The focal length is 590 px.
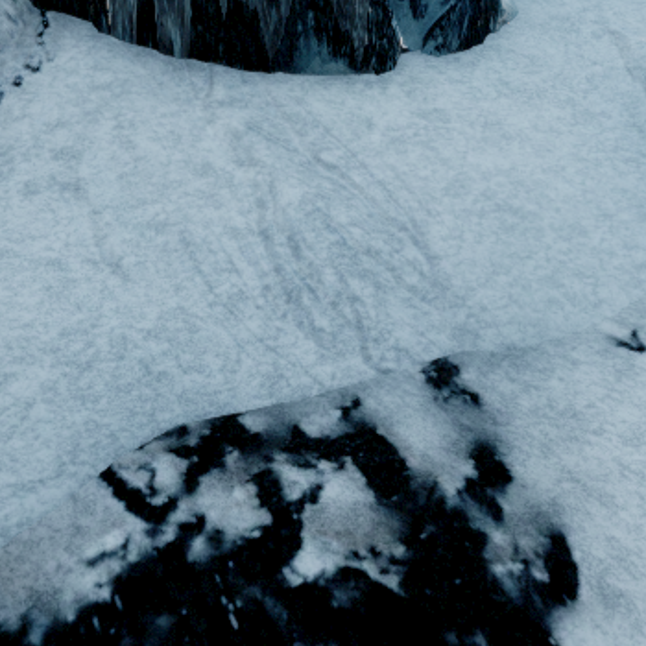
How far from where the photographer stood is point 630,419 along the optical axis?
3.53 meters

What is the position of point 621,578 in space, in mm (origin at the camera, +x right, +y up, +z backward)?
(1379, -1150, -2915)

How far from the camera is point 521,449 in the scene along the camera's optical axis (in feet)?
11.0

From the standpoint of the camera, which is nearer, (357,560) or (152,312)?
(357,560)

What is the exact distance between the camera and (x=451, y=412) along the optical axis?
3459 mm

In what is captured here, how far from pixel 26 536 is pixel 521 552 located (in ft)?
7.32

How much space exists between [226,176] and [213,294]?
3.14 ft

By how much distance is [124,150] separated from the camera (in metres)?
4.03

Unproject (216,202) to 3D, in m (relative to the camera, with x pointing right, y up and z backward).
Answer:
(-0.73, 0.85, -3.97)

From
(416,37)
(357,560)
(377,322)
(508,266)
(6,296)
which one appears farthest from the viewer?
(416,37)

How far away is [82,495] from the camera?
290 cm

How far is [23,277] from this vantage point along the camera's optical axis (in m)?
3.44

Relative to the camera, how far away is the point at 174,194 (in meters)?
3.95

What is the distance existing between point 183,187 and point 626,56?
494 centimetres

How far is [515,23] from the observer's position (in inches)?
235

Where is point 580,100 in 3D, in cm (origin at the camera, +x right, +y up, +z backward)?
(249, 216, -542)

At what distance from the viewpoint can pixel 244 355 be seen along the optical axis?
11.5 feet

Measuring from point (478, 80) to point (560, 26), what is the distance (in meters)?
1.71

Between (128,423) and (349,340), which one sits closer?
(128,423)

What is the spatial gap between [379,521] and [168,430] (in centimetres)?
114

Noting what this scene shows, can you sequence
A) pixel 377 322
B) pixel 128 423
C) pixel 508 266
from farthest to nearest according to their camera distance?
pixel 508 266 > pixel 377 322 > pixel 128 423

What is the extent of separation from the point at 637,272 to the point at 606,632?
8.43ft
